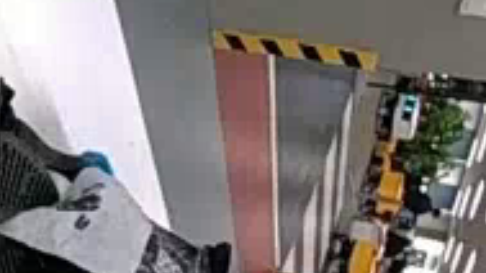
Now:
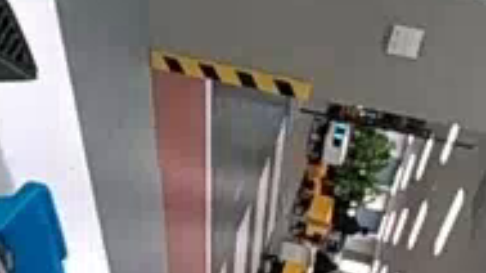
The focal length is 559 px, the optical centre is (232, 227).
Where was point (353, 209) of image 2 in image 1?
[425, 185]
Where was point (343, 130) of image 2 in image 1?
[413, 102]
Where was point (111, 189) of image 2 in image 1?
[177, 171]
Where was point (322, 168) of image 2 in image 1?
[391, 144]
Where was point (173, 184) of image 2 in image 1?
[237, 164]
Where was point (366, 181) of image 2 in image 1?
[438, 155]
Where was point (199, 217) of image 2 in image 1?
[265, 195]
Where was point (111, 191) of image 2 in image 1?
[178, 174]
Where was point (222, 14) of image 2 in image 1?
out of view
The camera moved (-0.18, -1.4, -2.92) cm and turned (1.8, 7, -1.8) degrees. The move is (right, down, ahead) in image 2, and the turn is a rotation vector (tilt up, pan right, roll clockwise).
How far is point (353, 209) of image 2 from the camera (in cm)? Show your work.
In image 1: (425, 185)
Lens distortion: small
With the camera's turn undone = (425, 185) rotated by (-1.8, -7, 1.8) degrees = (352, 209)
Disparity in x = 352 - 353 = -1 px, too small to triangulate
Depth by eye ~ 770.6 cm
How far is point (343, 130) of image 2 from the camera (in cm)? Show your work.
In image 1: (413, 102)
Lens distortion: small
With the camera's turn undone = (413, 102) rotated by (-1.8, -7, 1.8) degrees = (343, 128)
Disparity in y = 128 - 130 = -2 px, too small to triangulate
Depth by eye ~ 750.1 cm
